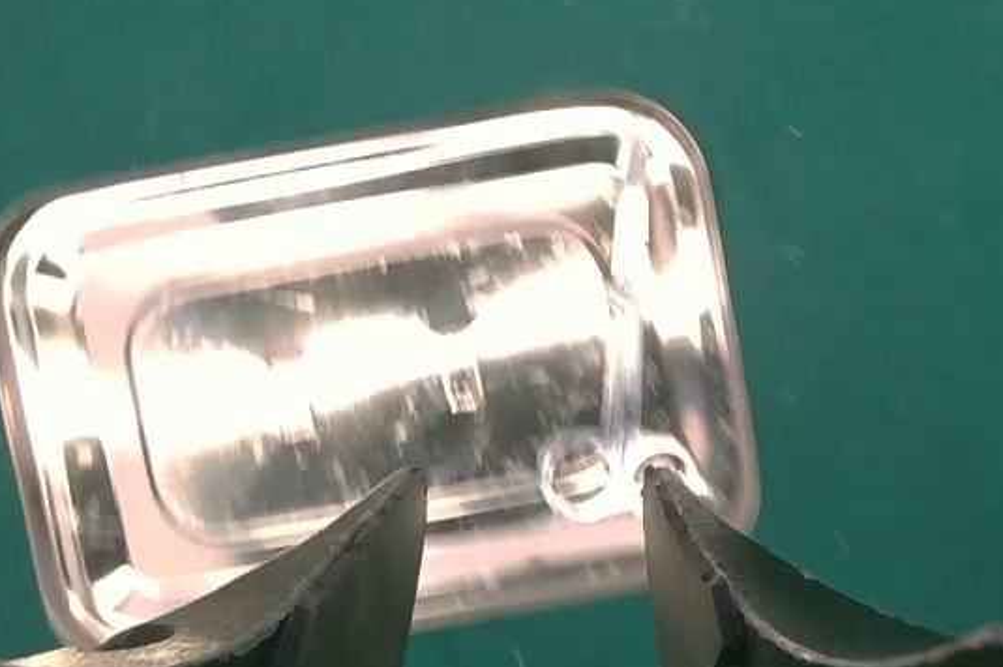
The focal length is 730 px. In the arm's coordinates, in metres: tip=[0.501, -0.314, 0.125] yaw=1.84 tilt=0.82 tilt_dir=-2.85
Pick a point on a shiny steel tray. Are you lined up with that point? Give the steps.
Shiny steel tray: at (482, 304)
Where the gripper would land if lowered straight down: (556, 422)
Offset right in the picture ≈ -0.024 m
Offset up in the picture ≈ 0.040 m
Picture right, in the arm's axes = (cos(yaw), sin(yaw)) = (cos(1.84), sin(1.84)) = (-0.266, 0.964)
Picture up, in the arm's axes = (-sin(yaw), cos(yaw)) = (-0.964, -0.266)
Move = offset right · picture right + offset up · picture up = -0.024 · (-0.266, 0.964) + 0.040 · (-0.964, -0.266) = (-0.032, -0.034) m
Target = tip + move = (0.501, -0.314) + (-0.032, -0.034) = (0.469, -0.348) m
Distance to move = √((-0.032)² + (-0.034)²) = 0.047 m
Lined up (within 0.02 m)? 0.047 ≥ 0.02, so no
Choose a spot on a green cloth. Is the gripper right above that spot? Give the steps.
Green cloth: at (915, 87)
Where the gripper would land if lowered straight down: (556, 422)
Offset right in the picture ≈ 0.120 m
Offset up in the picture ≈ 0.113 m
Picture right, in the arm's axes = (cos(yaw), sin(yaw)) = (cos(1.84), sin(1.84)) = (-0.266, 0.964)
Picture up, in the arm's axes = (-sin(yaw), cos(yaw)) = (-0.964, -0.266)
Move = offset right · picture right + offset up · picture up = 0.120 · (-0.266, 0.964) + 0.113 · (-0.964, -0.266) = (-0.141, 0.086) m
Target = tip + move = (0.501, -0.314) + (-0.141, 0.086) = (0.360, -0.228) m
Distance to move = √((-0.141)² + 0.086²) = 0.165 m
Lined up (within 0.02 m)? 0.165 ≥ 0.02, so no
